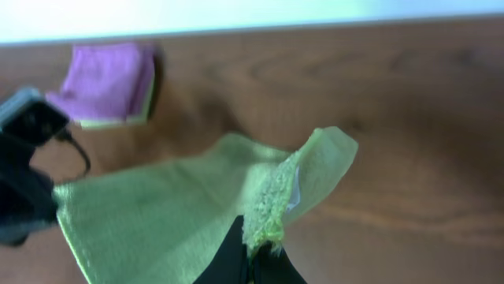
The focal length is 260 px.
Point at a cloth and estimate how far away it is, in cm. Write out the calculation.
Position in the image: (102, 94)
Opposite edges: (63, 83), (151, 80)
Span in the image = √((151 - 63)² + (83 - 80)²) = 88 px
Actual span ≈ 16.5 cm
Depth = focal length · actual span / span in the image = 260 · 16.5 / 88 = 48.8 cm
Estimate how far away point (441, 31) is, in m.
0.415
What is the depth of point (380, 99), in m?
0.400
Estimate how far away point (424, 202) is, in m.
0.337
